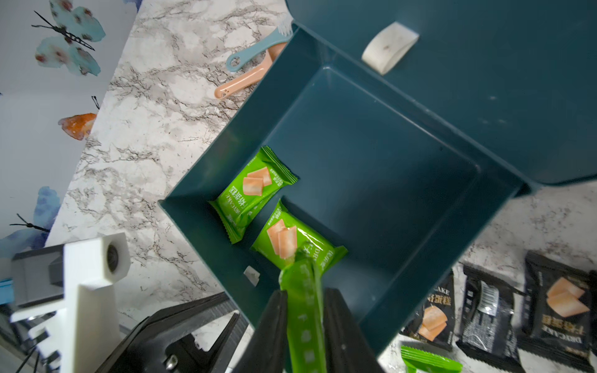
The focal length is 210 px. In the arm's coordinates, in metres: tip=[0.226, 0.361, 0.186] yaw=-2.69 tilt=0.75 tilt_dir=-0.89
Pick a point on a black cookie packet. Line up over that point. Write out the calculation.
Black cookie packet: at (488, 337)
Where the gripper would land: (301, 304)
Error right in the image ≈ 0.151 m
Error up in the image ≈ -0.055 m
Image right, in the arm's axes = (cos(yaw), sin(yaw)) = (cos(-2.69), sin(-2.69)) = (-0.900, -0.436)
Image up, in the arm's axes = (-sin(yaw), cos(yaw)) = (0.436, -0.900)
Move = error right * image right + error up * image up = 0.151 * (-0.900, -0.436) + (-0.055) * (0.436, -0.900) = (-0.160, -0.016) m
Target = tip + move = (0.226, 0.361) + (-0.160, -0.016) = (0.066, 0.345) m
Distance to move = sqrt((-0.160)^2 + (-0.016)^2) = 0.161 m
Lined up before moving (within 0.02 m)? 0.161 >= 0.02, so no
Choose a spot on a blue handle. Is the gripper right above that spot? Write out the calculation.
Blue handle: at (274, 38)
Where the gripper would land: (301, 304)
Error right in the image ≈ -0.072 m
Error up in the image ≈ 0.310 m
Image right, in the arm's axes = (cos(yaw), sin(yaw)) = (cos(-2.69), sin(-2.69)) = (-0.900, -0.436)
Image up, in the arm's axes = (-sin(yaw), cos(yaw)) = (0.436, -0.900)
Move = error right * image right + error up * image up = -0.072 * (-0.900, -0.436) + 0.310 * (0.436, -0.900) = (0.200, -0.248) m
Target = tip + move = (0.226, 0.361) + (0.200, -0.248) = (0.426, 0.113) m
Distance to move = sqrt(0.200^2 + (-0.248)^2) = 0.319 m
Lined up (within 0.02 m)? 0.319 >= 0.02, so no
